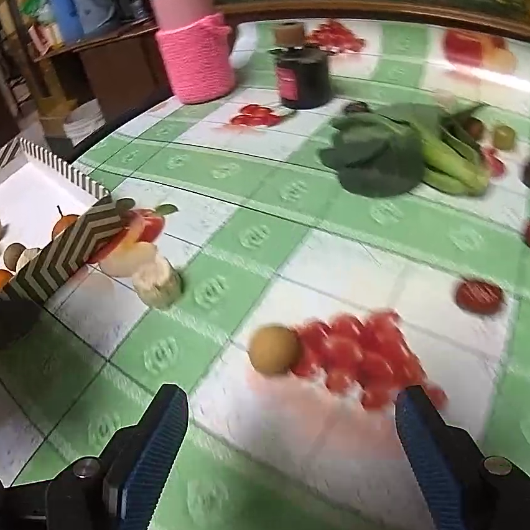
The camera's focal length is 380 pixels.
If I'm facing the camera, should I look to my right or left of the brown fruit seen at [476, 296] to find the yellowish fruit seen at [275, 349]?
[1] left
[2] right
[2] right
To increase the gap between the yellowish fruit seen at [275, 349] and the brown fruit seen at [476, 296] by moving only the yellowish fruit seen at [275, 349], do I sweep it right or left in the image?
[1] left
[2] right
[1] left
